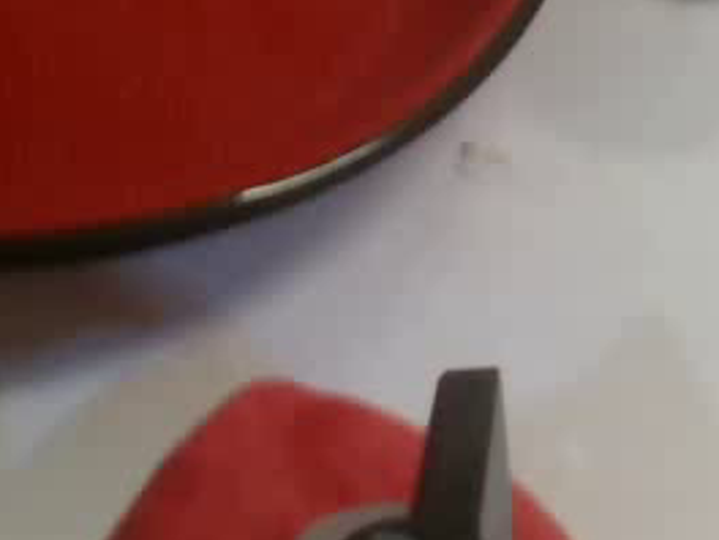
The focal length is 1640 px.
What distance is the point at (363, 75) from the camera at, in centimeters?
33.1
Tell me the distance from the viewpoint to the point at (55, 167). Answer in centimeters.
30.9
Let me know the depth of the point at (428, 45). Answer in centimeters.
32.4
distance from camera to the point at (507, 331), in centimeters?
31.2
